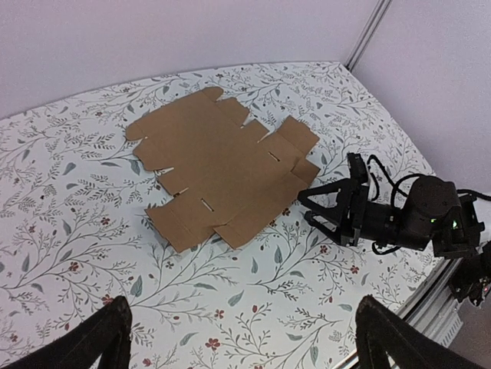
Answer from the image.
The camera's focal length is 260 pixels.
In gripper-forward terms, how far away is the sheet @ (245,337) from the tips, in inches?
about 6 inches
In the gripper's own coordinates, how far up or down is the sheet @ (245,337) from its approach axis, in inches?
10 inches down
